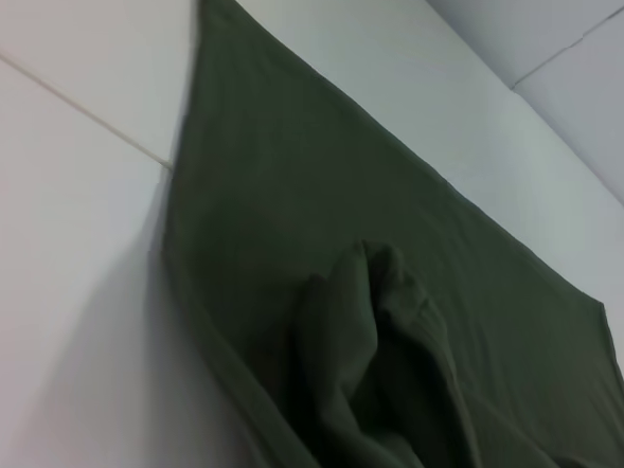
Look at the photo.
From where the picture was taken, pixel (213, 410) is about 25.6 centimetres away.
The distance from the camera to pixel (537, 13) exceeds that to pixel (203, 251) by 58.2 centimetres.
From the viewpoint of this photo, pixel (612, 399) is 57.8 centimetres away.
